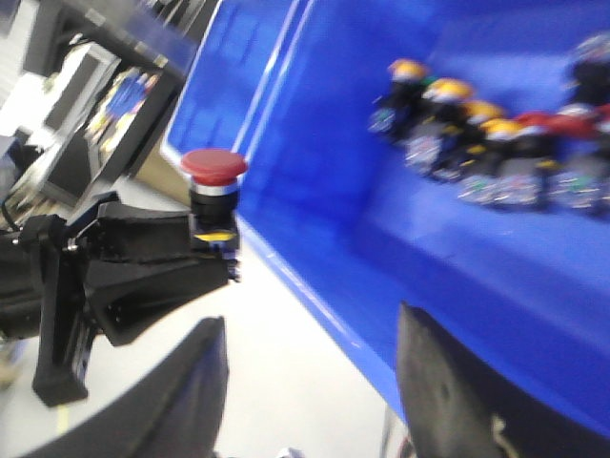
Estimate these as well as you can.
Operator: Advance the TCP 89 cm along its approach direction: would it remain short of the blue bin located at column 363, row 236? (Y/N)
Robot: N
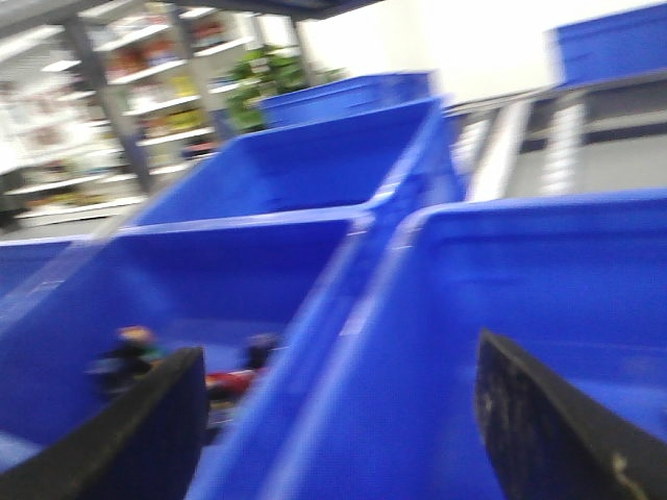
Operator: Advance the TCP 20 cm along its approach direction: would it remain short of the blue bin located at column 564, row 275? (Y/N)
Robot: Y
